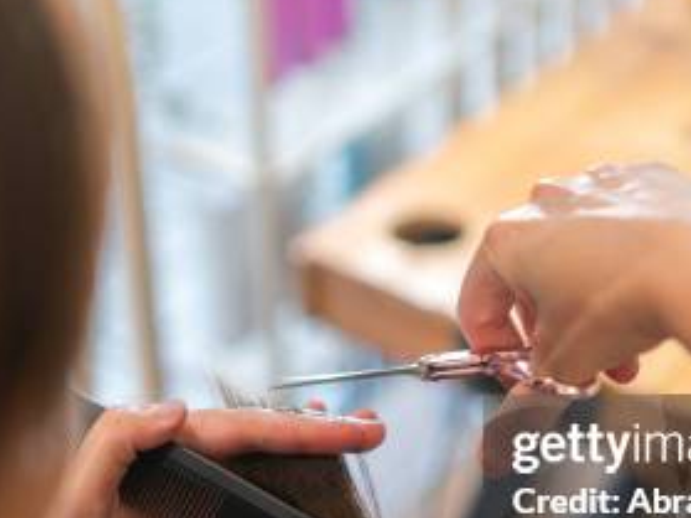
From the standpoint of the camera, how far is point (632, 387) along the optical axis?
0.68 m

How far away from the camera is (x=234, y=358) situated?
76.4 inches

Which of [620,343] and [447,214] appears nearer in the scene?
[620,343]

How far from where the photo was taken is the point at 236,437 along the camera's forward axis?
1.98ft

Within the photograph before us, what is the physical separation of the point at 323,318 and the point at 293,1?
0.59 meters

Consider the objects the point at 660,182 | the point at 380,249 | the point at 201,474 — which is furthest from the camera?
the point at 380,249

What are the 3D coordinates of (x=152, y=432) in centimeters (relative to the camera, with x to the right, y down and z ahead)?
(-8, 7, 59)

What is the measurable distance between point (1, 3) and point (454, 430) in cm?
65

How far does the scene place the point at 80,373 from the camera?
0.44 meters

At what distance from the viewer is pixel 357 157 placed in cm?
193

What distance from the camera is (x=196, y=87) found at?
67.1 inches

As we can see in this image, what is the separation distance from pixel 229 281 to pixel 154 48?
0.41 meters

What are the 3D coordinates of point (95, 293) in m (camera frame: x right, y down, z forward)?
(-0.07, 0.01, 0.40)

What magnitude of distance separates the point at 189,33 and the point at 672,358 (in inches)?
42.1

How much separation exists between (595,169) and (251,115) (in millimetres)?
917

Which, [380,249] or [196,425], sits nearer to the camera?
[196,425]

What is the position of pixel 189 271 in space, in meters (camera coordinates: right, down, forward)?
(-0.20, 0.02, 1.93)

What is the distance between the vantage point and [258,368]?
6.23 feet

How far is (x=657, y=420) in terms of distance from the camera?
664mm

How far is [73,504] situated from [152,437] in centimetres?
4

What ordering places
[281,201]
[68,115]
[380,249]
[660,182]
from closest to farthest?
[68,115]
[660,182]
[380,249]
[281,201]

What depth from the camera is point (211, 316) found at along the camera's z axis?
6.39ft

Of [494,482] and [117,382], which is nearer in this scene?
[494,482]
